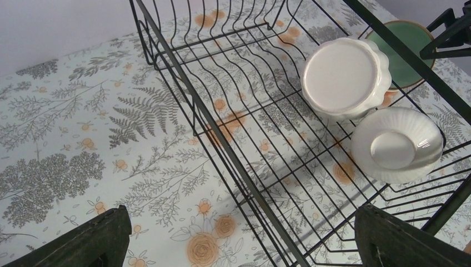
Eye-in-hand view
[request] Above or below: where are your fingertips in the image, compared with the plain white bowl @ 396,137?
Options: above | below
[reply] below
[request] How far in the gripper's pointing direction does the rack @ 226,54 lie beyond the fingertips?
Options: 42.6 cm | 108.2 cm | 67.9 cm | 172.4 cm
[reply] 42.6 cm
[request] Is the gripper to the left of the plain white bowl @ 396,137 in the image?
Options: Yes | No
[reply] Yes
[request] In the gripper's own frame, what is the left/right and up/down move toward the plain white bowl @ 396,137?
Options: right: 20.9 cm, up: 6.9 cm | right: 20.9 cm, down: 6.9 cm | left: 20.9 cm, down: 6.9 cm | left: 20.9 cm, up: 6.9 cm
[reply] right: 20.9 cm, down: 6.9 cm
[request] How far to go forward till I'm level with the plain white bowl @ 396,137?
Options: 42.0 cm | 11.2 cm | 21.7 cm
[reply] 21.7 cm
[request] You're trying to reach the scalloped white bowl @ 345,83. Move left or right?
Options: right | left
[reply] right
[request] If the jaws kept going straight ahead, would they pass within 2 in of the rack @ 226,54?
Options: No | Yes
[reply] Yes
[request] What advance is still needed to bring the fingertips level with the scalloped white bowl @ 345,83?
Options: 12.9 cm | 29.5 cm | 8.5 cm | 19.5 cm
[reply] 29.5 cm
